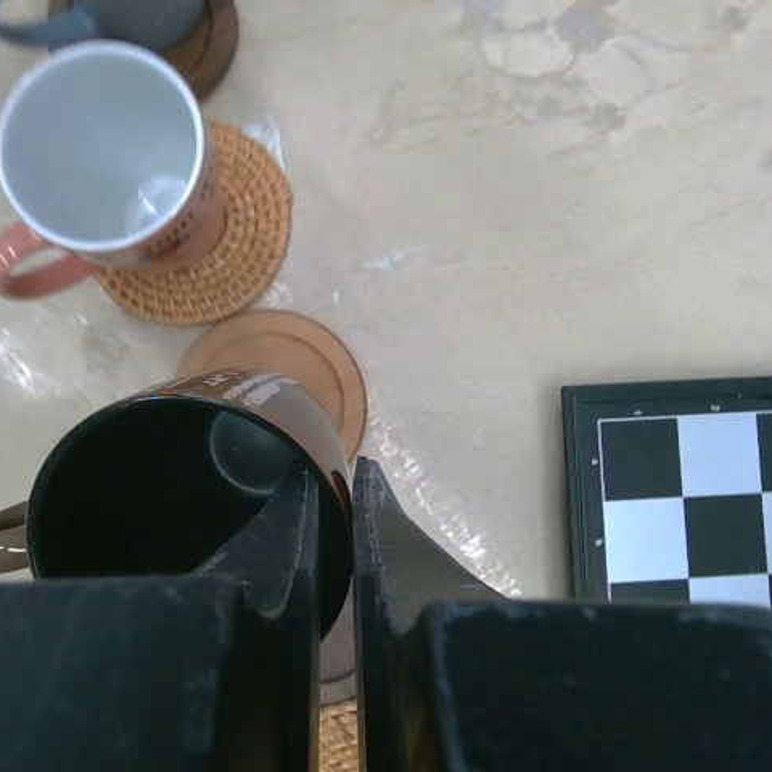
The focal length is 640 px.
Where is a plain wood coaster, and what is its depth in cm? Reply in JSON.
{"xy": [290, 344], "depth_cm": 29.1}
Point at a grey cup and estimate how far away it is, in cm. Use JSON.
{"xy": [158, 24], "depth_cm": 26.7}
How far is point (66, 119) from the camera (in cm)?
22.2
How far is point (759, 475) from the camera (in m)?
0.28
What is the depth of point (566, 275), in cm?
30.0
